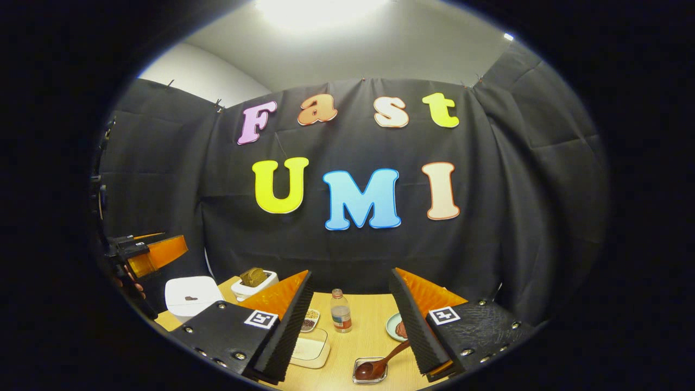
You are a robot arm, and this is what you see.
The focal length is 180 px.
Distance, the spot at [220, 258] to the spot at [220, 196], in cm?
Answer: 42.1 centimetres
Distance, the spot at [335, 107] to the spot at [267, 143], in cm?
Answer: 44.5 centimetres
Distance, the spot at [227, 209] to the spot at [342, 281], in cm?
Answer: 77.6 centimetres
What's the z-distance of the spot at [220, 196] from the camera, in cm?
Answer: 82.0 centimetres
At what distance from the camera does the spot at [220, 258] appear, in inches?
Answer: 30.7 inches
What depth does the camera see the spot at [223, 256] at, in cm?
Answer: 78.9 centimetres
